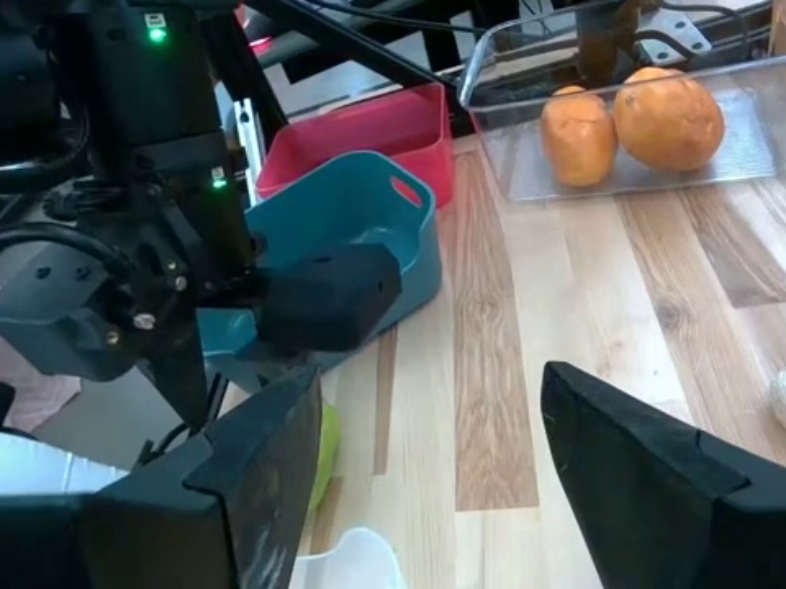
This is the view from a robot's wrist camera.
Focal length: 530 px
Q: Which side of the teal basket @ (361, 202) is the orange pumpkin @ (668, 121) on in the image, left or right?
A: right
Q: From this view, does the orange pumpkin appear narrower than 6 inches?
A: yes
